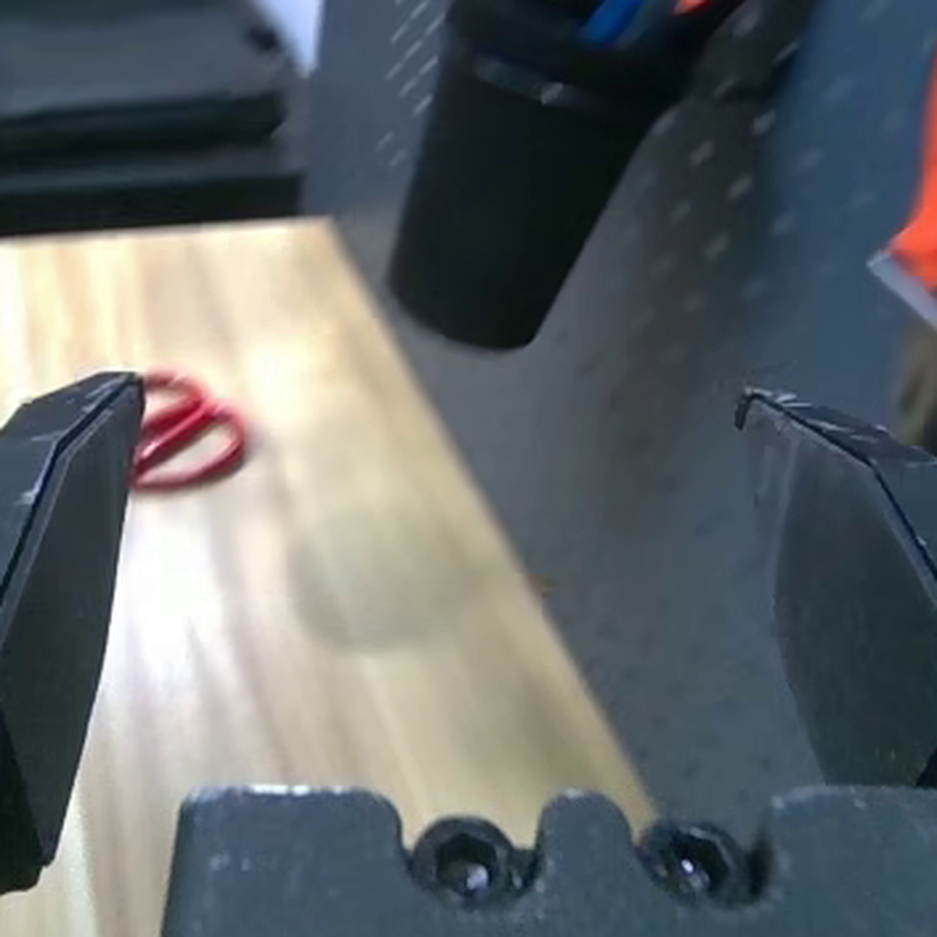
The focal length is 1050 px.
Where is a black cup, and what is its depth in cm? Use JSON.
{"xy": [540, 110], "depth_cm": 31.2}
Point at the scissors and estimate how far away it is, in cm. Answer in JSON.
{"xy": [173, 426], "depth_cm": 61.1}
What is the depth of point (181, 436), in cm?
60.5
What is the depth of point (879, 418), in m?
0.316
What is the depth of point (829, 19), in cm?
31.8
